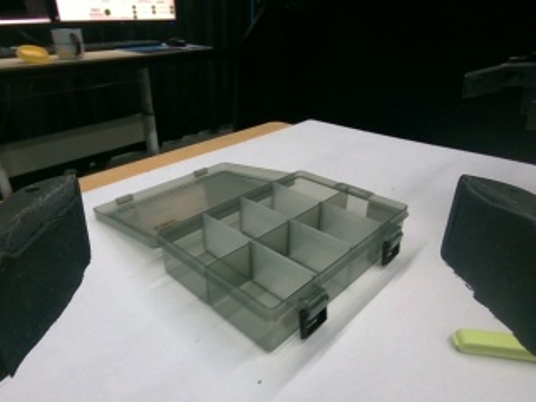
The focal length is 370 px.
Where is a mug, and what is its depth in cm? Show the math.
Position in the image: (66, 42)
Edges: (54, 44), (82, 44)
Span in the image = 82 − 54 = 28 px
True span ≈ 9.4 cm
Depth = focal length × true span / span in the image = 370 × 9.4 / 28 = 124.2 cm
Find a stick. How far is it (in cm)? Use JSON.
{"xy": [489, 344], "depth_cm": 23.5}
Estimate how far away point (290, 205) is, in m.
0.385
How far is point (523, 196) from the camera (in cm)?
7.8
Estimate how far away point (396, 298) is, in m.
0.291
